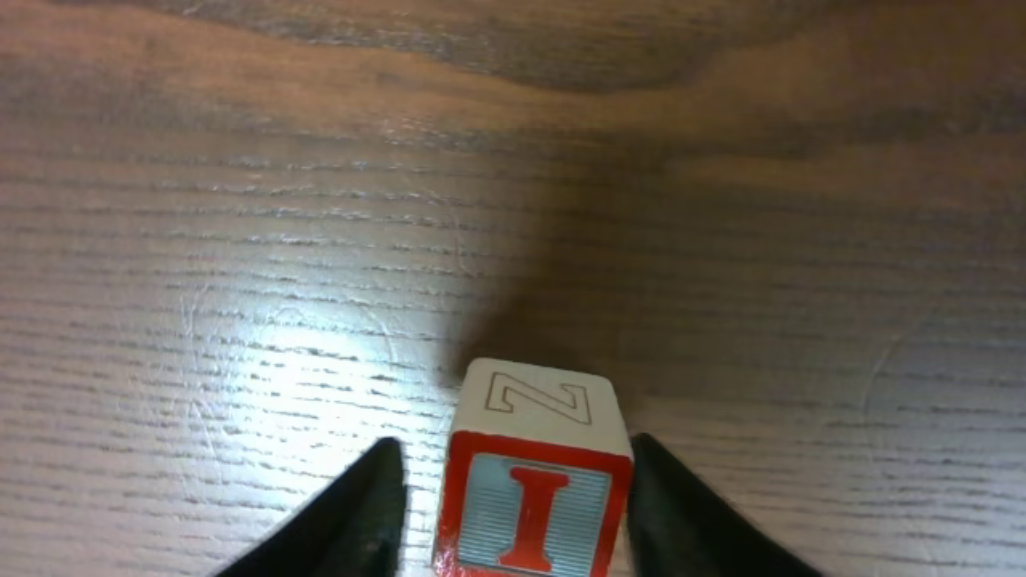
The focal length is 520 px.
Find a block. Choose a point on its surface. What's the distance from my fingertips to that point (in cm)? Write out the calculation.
Where the fingertips would meet: pixel (506, 477), depth ≈ 9.5 cm
Block: pixel (539, 465), depth ≈ 8.1 cm
Forward = object depth − fingertip depth = 8.1 − 9.5 = -1.4 cm
Right of the fingertips ≈ 0.5 cm
Down from the fingertips ≈ -0.7 cm
Straight-line distance = √(forward² + right² + down²) = √((-1.4)² + 0.5² + (-0.7)²) = 1.6 cm
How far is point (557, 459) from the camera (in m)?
0.081
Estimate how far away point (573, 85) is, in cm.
9.6
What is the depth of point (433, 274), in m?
0.105
